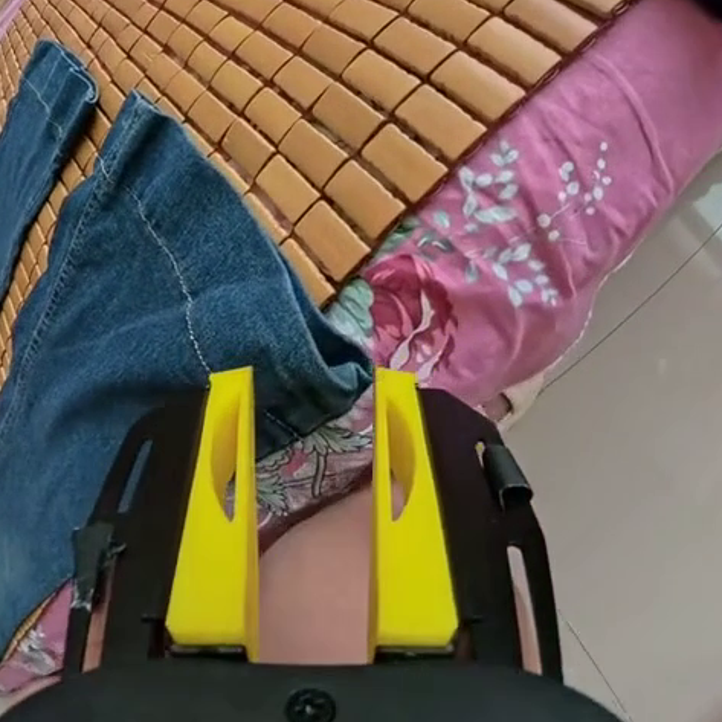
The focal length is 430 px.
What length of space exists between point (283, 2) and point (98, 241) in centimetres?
20.4

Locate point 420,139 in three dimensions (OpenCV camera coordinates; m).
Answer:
(0.029, -0.101, 0.183)

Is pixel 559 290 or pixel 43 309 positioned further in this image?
pixel 43 309

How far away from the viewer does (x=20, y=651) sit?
1.428 feet

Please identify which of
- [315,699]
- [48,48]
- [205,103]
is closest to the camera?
[315,699]

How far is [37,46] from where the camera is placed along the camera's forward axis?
0.351 meters

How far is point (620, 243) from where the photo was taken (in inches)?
7.56

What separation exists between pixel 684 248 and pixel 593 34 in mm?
613

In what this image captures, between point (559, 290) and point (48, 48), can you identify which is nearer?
point (559, 290)

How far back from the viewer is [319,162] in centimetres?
20.6

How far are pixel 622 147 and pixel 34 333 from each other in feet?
1.406

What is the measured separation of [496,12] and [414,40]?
0.143 ft

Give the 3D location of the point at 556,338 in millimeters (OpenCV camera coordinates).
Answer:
(117, -14, 245)

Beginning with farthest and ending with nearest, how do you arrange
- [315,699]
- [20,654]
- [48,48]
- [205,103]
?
[20,654] > [48,48] > [205,103] > [315,699]

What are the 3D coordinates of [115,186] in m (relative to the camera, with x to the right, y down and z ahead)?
(-0.161, -0.118, 0.244)

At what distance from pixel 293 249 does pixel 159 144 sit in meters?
0.121

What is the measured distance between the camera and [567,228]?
181mm

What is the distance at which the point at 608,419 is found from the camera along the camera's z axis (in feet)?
2.097

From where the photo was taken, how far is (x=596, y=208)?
0.178 meters

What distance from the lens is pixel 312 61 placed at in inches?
8.13

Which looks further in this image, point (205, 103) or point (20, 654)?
point (20, 654)

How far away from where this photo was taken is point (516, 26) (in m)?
0.161
